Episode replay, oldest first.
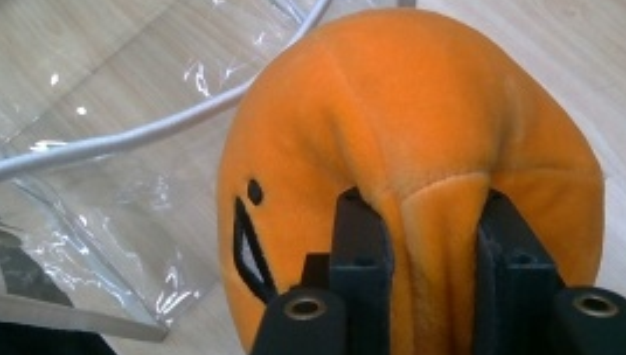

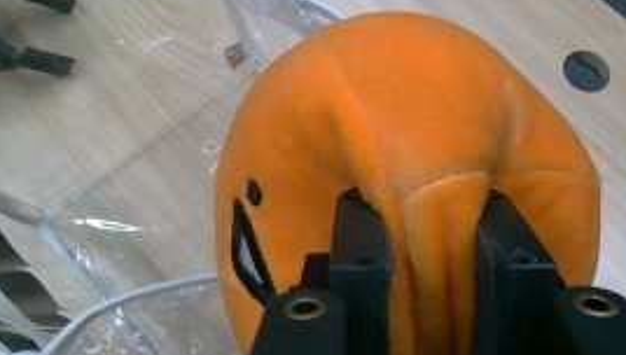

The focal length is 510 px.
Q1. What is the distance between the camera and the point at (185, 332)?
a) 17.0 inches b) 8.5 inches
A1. a) 17.0 inches

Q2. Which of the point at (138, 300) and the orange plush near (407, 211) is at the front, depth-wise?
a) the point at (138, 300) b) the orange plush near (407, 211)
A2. b) the orange plush near (407, 211)

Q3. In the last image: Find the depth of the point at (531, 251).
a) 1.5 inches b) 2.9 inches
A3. b) 2.9 inches

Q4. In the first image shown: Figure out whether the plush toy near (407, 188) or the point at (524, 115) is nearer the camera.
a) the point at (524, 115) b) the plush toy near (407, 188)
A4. b) the plush toy near (407, 188)

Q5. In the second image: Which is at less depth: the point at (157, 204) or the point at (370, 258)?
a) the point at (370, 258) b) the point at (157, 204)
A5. a) the point at (370, 258)

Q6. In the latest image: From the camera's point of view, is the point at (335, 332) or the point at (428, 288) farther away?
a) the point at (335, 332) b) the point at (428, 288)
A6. b) the point at (428, 288)

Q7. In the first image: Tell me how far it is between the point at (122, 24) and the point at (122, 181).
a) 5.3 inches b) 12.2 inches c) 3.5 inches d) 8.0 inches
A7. a) 5.3 inches

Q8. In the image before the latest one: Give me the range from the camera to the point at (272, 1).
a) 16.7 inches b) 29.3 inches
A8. a) 16.7 inches

